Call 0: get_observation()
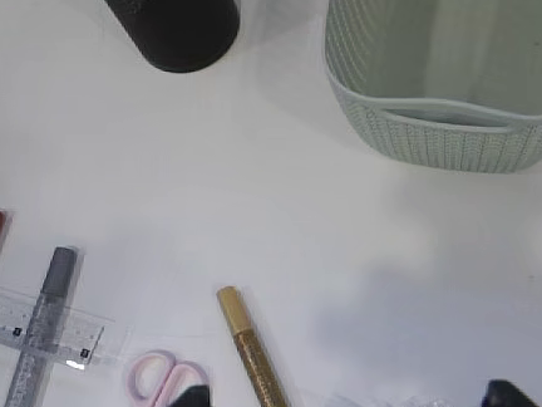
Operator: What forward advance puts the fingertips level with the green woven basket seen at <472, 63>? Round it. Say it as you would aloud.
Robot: thirty-four centimetres
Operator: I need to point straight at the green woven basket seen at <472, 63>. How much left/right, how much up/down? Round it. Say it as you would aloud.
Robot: right by nine centimetres / up by three centimetres
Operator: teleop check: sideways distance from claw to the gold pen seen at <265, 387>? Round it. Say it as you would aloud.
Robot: left by four centimetres
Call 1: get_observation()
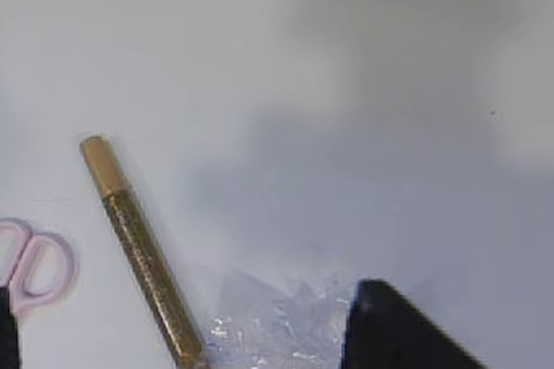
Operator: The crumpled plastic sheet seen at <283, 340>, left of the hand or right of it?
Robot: right
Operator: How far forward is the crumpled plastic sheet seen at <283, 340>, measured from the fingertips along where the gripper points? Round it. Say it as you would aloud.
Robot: eighteen centimetres
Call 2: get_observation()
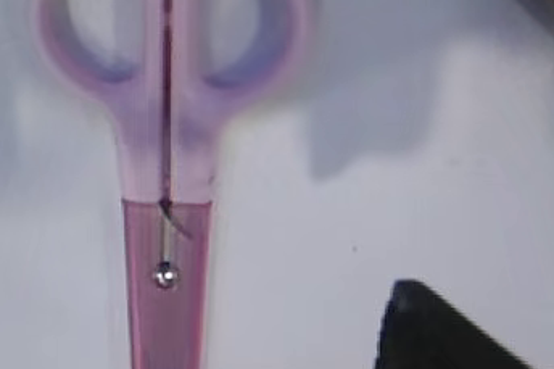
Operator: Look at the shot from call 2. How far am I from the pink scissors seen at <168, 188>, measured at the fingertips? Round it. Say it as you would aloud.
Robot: four centimetres
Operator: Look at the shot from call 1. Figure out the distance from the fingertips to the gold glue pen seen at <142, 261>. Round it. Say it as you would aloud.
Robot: twenty-five centimetres
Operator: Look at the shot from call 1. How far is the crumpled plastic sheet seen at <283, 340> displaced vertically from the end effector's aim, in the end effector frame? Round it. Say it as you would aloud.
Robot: down by fifteen centimetres
